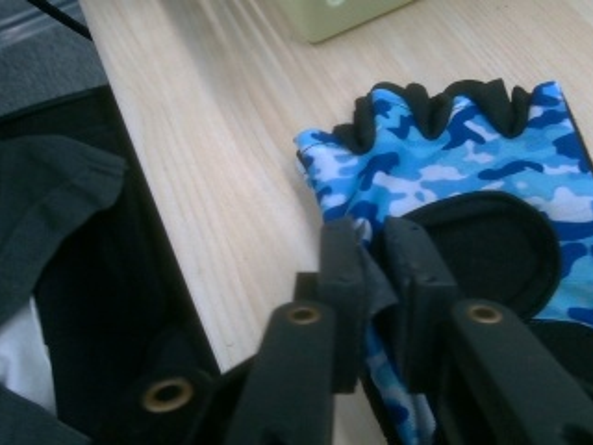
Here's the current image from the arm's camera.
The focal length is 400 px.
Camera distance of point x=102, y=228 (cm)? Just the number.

25.6

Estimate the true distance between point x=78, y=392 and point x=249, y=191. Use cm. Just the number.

15.5

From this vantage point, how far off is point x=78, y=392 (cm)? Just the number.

22.0

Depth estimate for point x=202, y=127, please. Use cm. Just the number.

16.5

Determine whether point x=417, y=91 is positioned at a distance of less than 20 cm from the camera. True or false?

True.

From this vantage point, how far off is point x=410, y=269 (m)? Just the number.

0.074

